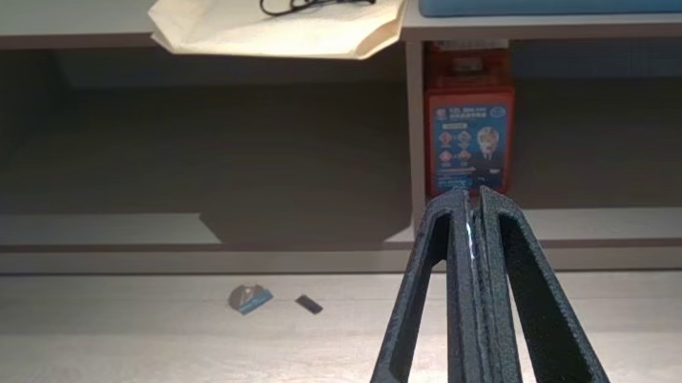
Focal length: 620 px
**Question:** So is the surface at (x=358, y=261) further from the camera than 50 cm, would you say?
**Answer:** Yes.

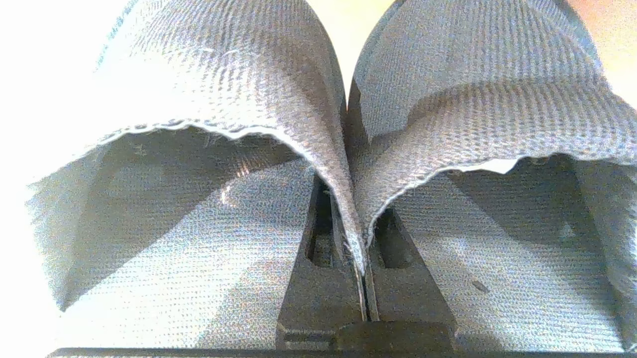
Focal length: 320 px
**Question:** So is the surface at (x=339, y=32) further from the camera than 60 cm, would you say?
**Answer:** No.

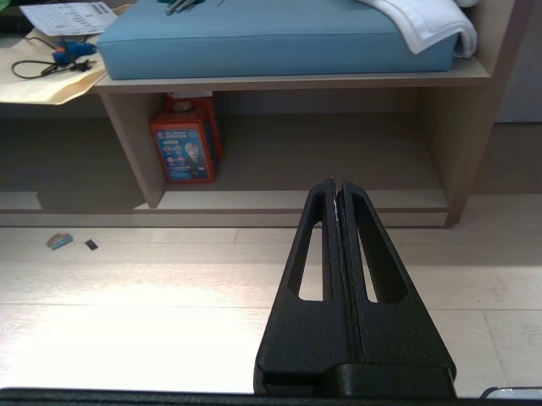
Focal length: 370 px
**Question:** So is the surface at (x=46, y=47) further from the camera than 200 cm, would you say?
**Answer:** No.

